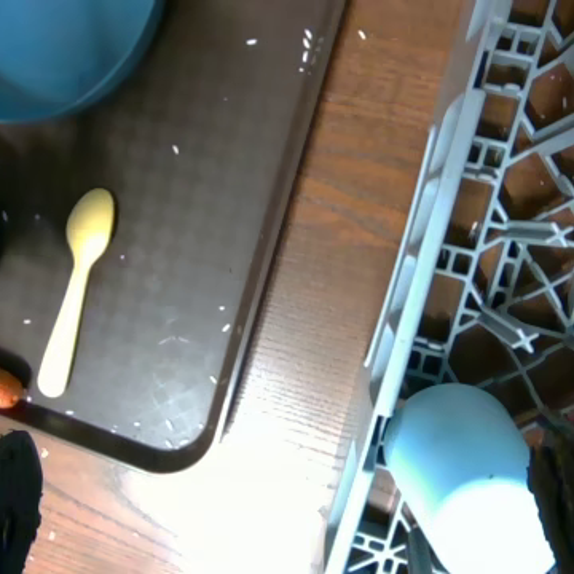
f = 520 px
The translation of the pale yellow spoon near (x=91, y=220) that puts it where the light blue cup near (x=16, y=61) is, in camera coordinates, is 6 centimetres to the left, 11 centimetres up and 0 centimetres forward.
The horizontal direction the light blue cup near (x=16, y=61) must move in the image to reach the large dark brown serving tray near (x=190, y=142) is right.
